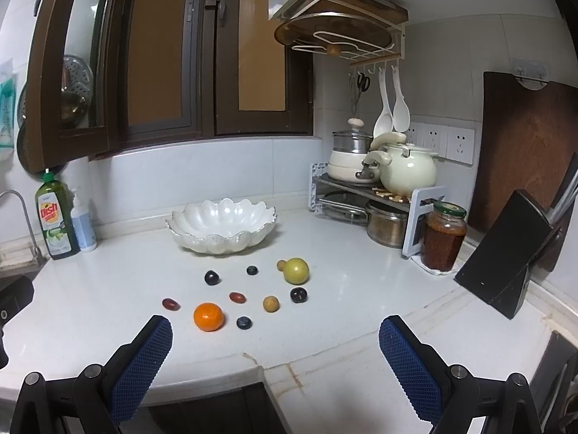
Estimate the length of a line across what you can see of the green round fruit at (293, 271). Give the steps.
True size ≈ 4.9 cm
Opposite edges: (283, 273), (309, 269)
Size in the image = sqrt((309 - 283)^2 + (273 - 269)^2) = 26 px
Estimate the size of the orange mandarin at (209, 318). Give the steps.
True size ≈ 4.4 cm
Opposite edges: (209, 302), (209, 332)
Size in the image = 332 - 302 = 30 px
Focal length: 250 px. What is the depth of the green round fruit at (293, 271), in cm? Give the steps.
Distance = focal length * true size / size in the image = 250 * 4.9 / 26 = 47.1 cm
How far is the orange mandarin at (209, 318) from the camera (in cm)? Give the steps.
Distance = focal length * true size / size in the image = 250 * 4.4 / 30 = 36.7 cm
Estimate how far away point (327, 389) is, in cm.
26.3
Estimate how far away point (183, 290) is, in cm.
45.1
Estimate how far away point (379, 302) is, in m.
0.414
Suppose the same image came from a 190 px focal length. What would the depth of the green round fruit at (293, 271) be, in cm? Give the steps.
Distance = focal length * true size / size in the image = 190 * 4.9 / 26 = 35.8 cm
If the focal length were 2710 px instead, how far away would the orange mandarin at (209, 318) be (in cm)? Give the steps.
Distance = focal length * true size / size in the image = 2710 * 4.4 / 30 = 397.5 cm
